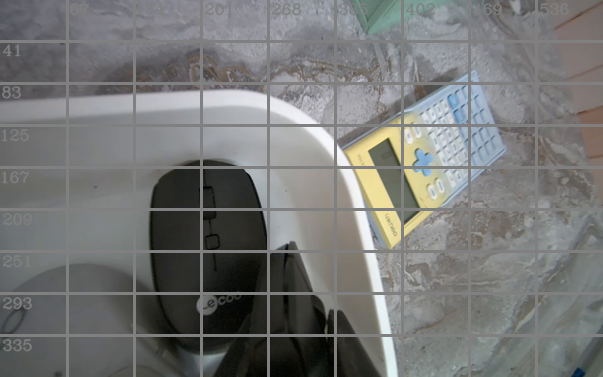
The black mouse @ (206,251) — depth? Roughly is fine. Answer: about 4 inches
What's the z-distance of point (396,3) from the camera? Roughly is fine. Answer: about 6 inches
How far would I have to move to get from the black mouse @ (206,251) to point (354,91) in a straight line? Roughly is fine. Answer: about 6 inches
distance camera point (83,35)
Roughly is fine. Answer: about 5 inches
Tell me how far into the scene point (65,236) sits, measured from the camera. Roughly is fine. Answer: about 4 inches
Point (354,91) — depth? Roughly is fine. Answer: about 7 inches
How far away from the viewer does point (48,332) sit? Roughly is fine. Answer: about 3 inches
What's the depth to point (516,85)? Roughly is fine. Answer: about 10 inches
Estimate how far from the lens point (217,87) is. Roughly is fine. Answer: about 6 inches
